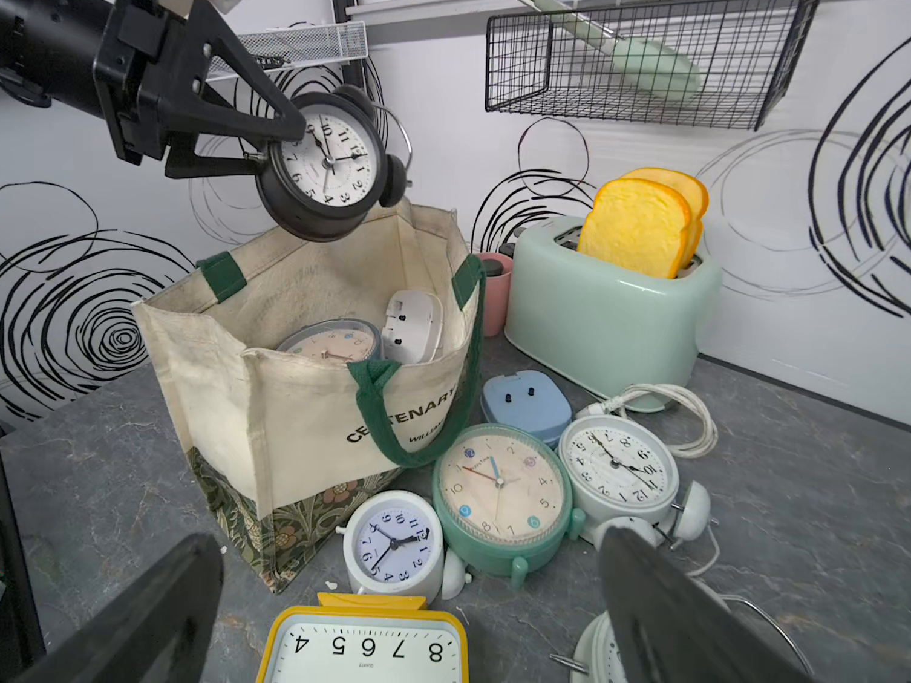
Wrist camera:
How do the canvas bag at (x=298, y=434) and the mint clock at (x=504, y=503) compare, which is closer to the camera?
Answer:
That's the canvas bag.
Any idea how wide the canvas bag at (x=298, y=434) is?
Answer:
I'd say 0.291 m.
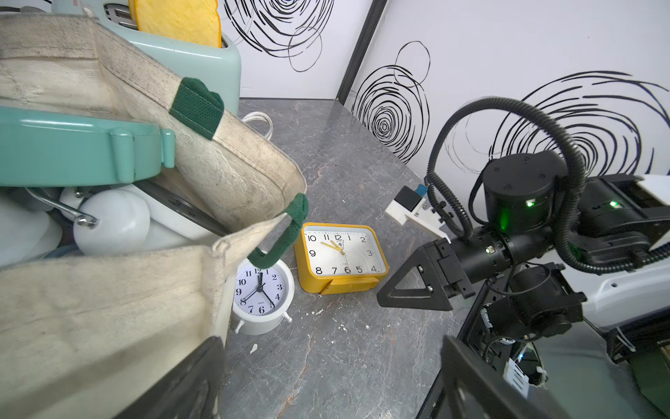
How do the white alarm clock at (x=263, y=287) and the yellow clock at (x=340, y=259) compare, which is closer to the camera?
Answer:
That's the white alarm clock.
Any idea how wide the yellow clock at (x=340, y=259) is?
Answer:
I'd say 0.111 m.
